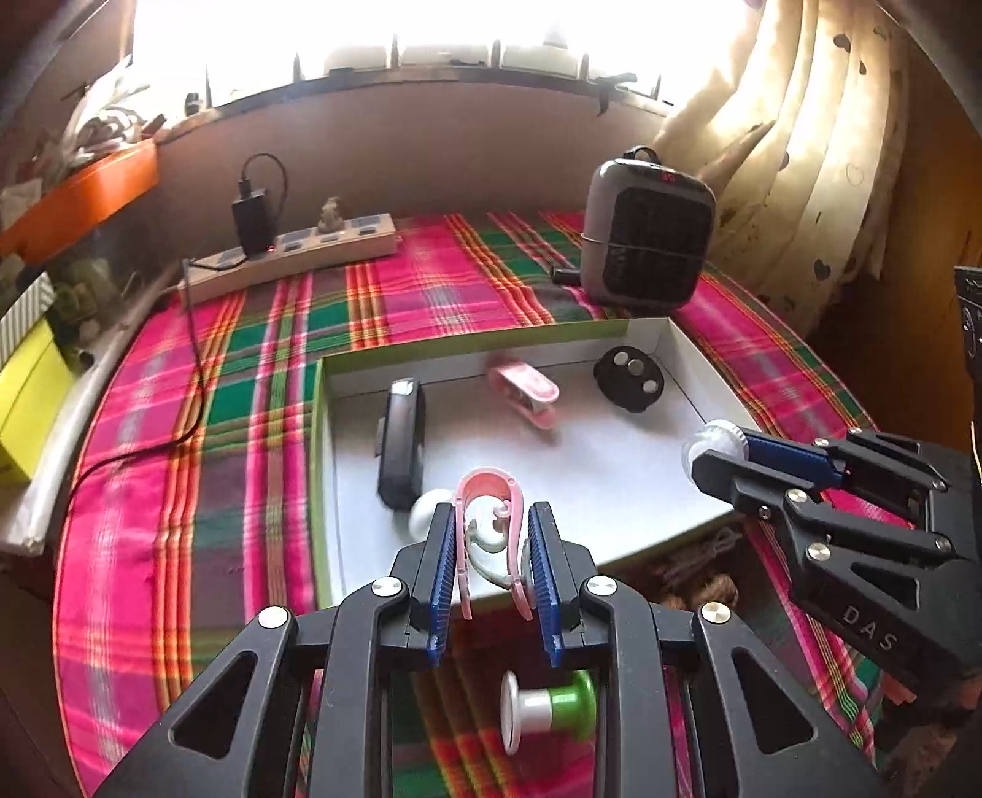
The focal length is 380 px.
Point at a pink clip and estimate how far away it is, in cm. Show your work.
Pixel: (526, 389)
Opposite edges: (494, 365), (556, 412)
Span in the image = sqrt((556 - 494)^2 + (412 - 365)^2) = 78 px
Real span: about 4.5 cm
Distance = focal length * real span / span in the image = 380 * 4.5 / 78 = 21.9 cm
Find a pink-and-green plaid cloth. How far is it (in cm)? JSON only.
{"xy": [178, 547], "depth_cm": 14.8}
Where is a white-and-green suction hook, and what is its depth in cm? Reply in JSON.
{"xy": [568, 708], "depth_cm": 10.5}
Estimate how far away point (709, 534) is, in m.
0.17
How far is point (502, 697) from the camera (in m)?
0.12
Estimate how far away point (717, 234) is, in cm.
52.1
